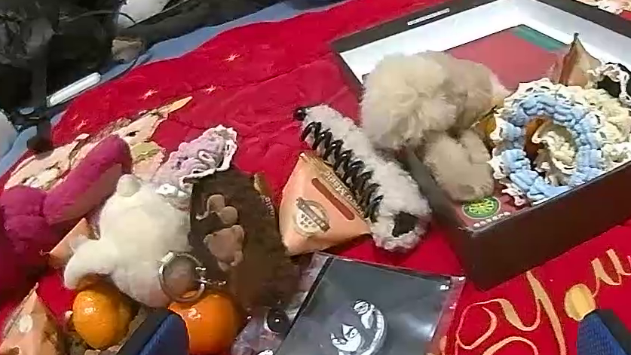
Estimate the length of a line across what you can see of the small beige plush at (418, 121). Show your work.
True span: about 6.5 cm
Edge pixels: (360, 112), (474, 131)
Span in the image = sqrt((474 - 360)^2 + (131 - 112)^2) = 116 px
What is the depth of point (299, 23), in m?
0.645
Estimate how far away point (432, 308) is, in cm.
19.4
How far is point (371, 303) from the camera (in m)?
0.201
